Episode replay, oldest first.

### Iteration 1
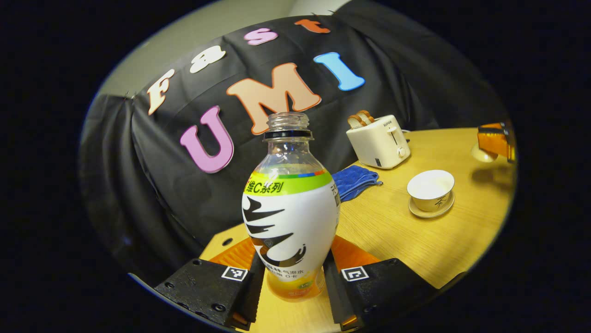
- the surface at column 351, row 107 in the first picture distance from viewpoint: 65 centimeters
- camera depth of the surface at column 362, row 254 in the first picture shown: 8 centimeters

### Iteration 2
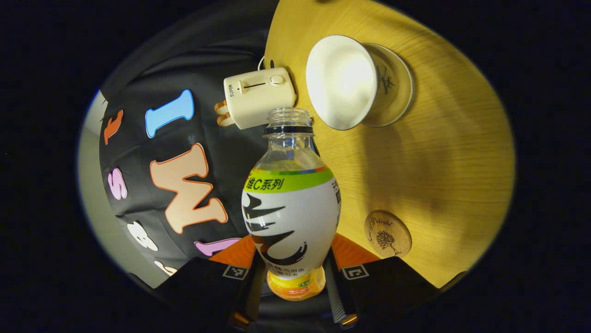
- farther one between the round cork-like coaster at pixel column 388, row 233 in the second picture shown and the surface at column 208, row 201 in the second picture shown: The surface at column 208, row 201 in the second picture shown
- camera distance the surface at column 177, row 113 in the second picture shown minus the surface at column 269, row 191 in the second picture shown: 39 centimeters

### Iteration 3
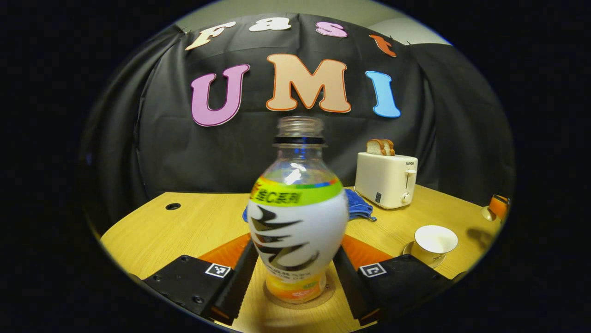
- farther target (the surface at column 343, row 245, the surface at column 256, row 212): The surface at column 343, row 245
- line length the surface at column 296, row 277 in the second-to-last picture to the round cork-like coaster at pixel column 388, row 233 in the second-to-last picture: 17 centimeters

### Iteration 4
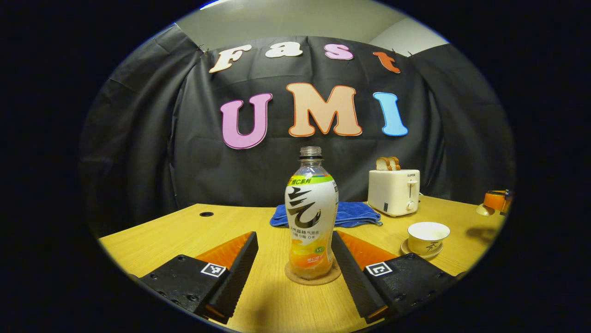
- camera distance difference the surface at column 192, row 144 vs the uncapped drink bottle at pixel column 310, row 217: 49 centimeters
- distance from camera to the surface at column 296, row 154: 70 centimeters
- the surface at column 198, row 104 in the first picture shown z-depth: 58 centimeters
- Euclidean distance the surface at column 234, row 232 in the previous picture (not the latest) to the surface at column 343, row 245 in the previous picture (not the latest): 26 centimeters
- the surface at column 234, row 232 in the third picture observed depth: 28 centimeters
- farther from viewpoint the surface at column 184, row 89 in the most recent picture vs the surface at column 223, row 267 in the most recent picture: The surface at column 184, row 89 in the most recent picture
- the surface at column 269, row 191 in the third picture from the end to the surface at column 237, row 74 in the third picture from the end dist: 71 centimeters
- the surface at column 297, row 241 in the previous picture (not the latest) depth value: 7 centimeters
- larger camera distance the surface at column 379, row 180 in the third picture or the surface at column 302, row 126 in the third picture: The surface at column 379, row 180 in the third picture
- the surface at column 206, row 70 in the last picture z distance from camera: 68 centimeters
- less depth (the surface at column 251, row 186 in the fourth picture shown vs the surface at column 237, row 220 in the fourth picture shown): The surface at column 237, row 220 in the fourth picture shown
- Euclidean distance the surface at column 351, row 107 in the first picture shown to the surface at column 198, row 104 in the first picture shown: 79 centimeters
